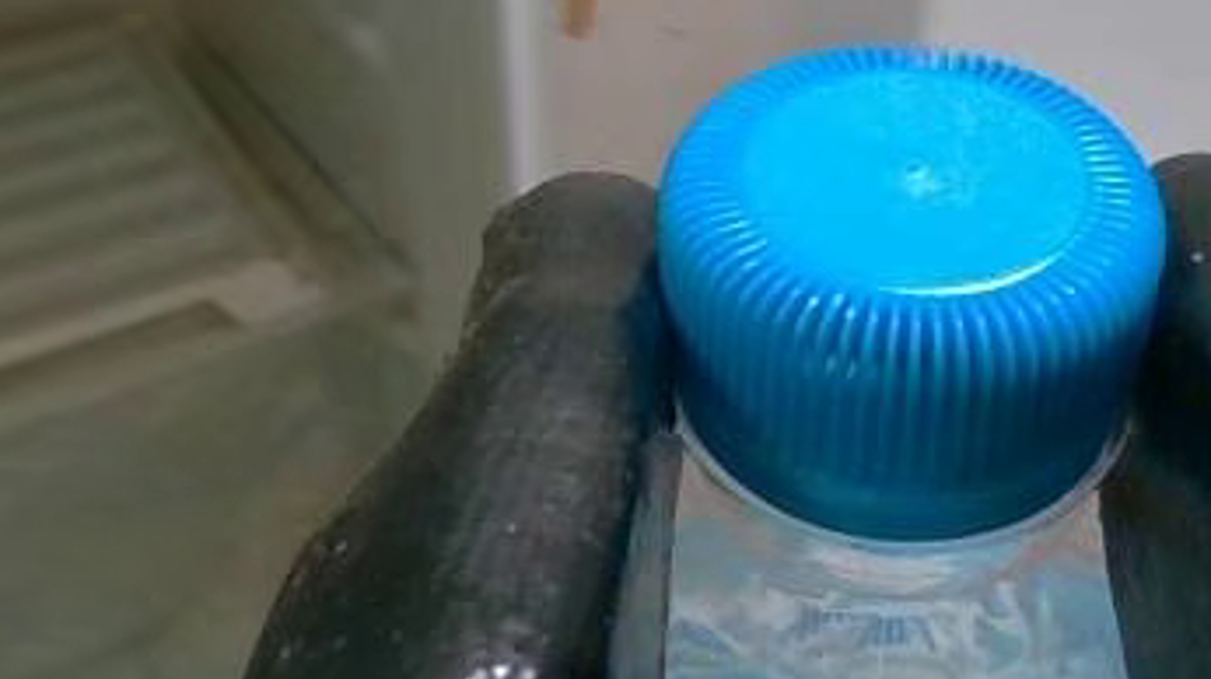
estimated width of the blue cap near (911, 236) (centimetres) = 2.8
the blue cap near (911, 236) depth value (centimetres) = 8.0
